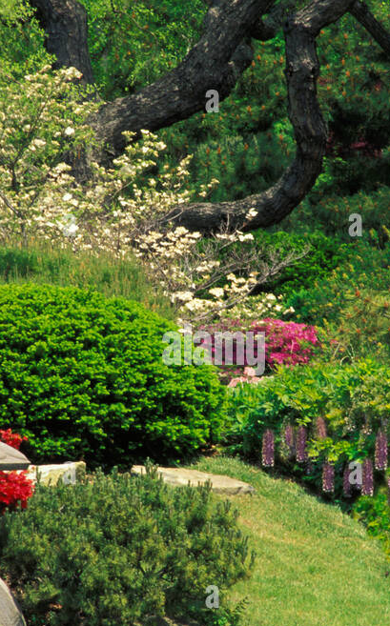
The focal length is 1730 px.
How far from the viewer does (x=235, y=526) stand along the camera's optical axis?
1643 centimetres

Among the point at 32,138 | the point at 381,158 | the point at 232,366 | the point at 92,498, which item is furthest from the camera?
the point at 381,158

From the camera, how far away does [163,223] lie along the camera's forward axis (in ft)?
98.5

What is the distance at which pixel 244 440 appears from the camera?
20.9m

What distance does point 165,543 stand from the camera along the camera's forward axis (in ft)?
51.8

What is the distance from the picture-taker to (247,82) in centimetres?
3629

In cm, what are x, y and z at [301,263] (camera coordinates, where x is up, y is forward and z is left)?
(94, 3297, -203)

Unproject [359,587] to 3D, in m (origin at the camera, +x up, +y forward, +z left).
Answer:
(-2.78, 17.42, -1.67)

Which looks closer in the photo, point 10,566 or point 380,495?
point 10,566

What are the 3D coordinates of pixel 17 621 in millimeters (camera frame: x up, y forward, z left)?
(-2784, 15498, 1600)

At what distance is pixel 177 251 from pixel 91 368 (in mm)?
7405

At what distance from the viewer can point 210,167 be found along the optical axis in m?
34.7

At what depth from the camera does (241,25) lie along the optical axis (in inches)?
1313

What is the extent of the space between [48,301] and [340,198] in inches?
618

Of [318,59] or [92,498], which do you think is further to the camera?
[318,59]

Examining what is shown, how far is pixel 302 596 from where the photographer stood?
1702cm

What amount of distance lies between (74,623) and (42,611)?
0.40m

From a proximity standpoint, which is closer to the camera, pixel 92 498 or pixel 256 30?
pixel 92 498

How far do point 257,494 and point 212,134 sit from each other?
17432mm

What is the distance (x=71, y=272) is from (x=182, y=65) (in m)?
12.2

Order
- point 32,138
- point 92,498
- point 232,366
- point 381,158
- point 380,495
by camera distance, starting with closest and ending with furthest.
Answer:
point 92,498
point 380,495
point 232,366
point 32,138
point 381,158

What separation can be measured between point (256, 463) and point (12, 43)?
628 inches

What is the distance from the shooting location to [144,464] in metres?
19.9
